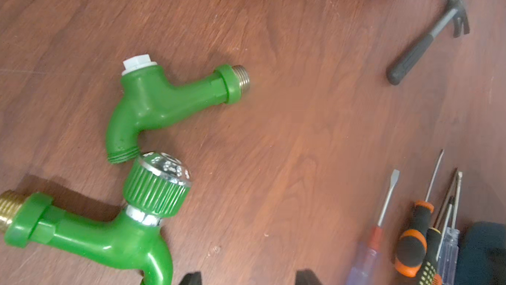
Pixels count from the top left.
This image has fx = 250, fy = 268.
With the gripper at the image centre, which of its sides is more likely to bump the green tap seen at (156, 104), right or left?

Left.

Going by the picture, should the green tap be shifted right or left to make it more off-centre?

Left.

